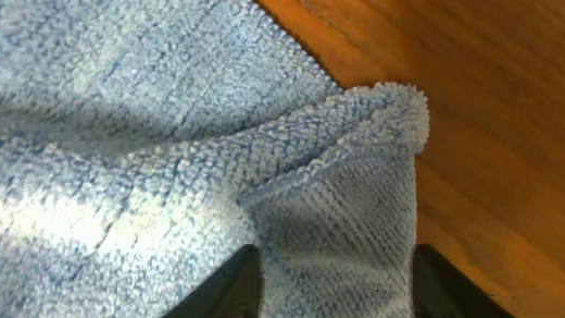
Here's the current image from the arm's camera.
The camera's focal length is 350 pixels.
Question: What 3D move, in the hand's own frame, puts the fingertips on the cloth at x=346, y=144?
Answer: 0.2 in right, 1.1 in up and 0.8 in forward.

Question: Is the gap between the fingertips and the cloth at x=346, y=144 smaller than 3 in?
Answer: Yes.

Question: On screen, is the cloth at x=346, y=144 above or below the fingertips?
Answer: Above.

